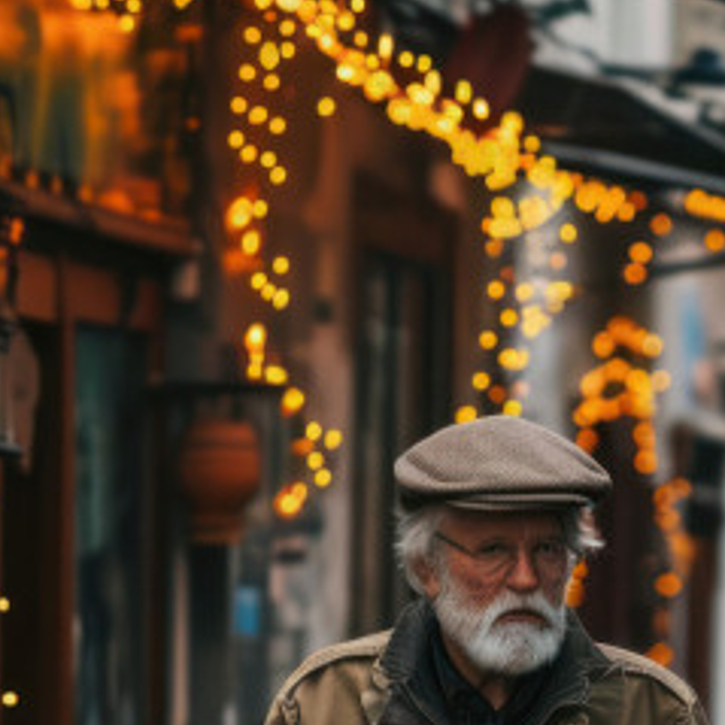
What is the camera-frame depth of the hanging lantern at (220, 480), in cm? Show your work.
Edges: (219, 415), (219, 545)
Real size parallel to the image plane ≈ 30.6 cm
Apparent size = 545 − 415 = 130 px
Focal length ≈ 5470 px
Depth = focal length × real size ÷ apparent size = 5470 × 30.6 ÷ 130 = 1287.6 cm
